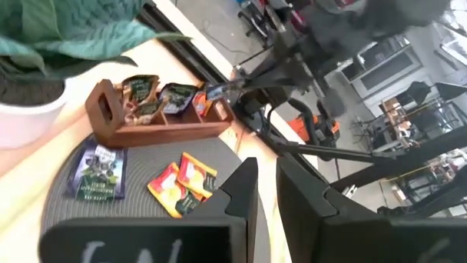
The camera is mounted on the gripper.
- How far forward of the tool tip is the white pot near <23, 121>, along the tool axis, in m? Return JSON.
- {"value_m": 0.127}
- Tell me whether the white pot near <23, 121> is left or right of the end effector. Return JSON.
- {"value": "left"}
